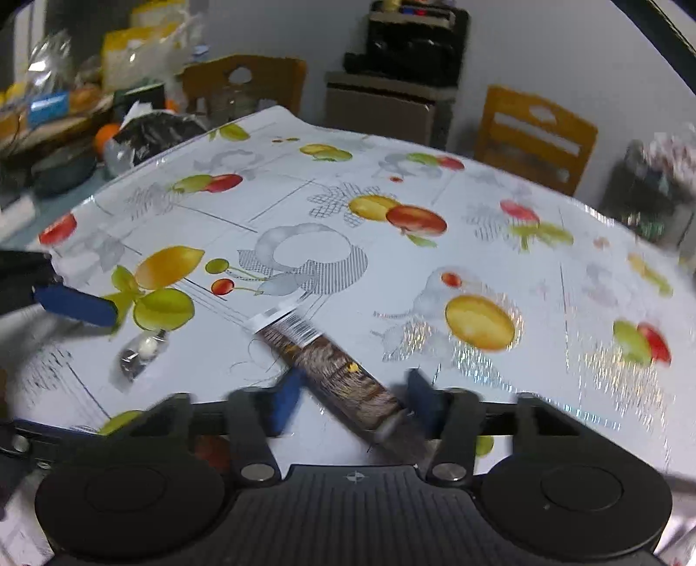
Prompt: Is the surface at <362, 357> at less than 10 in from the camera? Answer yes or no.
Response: Yes.

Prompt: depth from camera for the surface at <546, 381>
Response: 7.3 in.

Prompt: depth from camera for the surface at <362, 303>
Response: 8.8 in.

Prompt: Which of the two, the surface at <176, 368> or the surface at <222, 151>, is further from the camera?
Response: The surface at <222, 151>.

